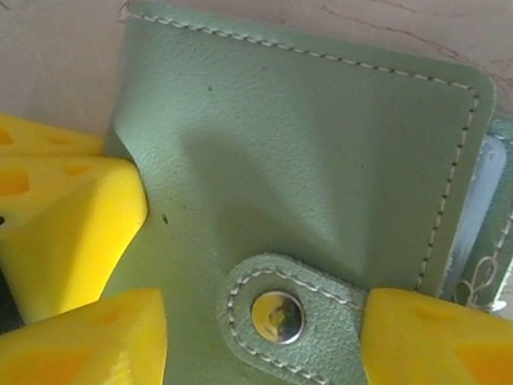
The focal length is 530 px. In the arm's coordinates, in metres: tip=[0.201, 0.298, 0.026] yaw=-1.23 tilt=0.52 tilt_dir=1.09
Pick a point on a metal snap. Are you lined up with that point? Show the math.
Metal snap: at (275, 312)
Where the gripper would land: (273, 307)
Error right in the image ≈ 0.001 m
Error up in the image ≈ 0.000 m
Image right, in the arm's axes = (cos(yaw), sin(yaw)) = (cos(-1.23), sin(-1.23)) = (0.334, -0.942)
Image up, in the arm's axes = (-sin(yaw), cos(yaw)) = (0.942, 0.334)
Move = error right × image right + error up × image up = 0.001 × (0.334, -0.942) + 0.000 × (0.942, 0.334) = (0.000, -0.001) m
Goal = tip + move = (0.201, 0.298) + (0.000, -0.001) = (0.201, 0.297) m
Length of the move = √(0.000² + (-0.001)²) = 0.001 m
Lined up (within 0.02 m)? 0.001 < 0.02, so yes
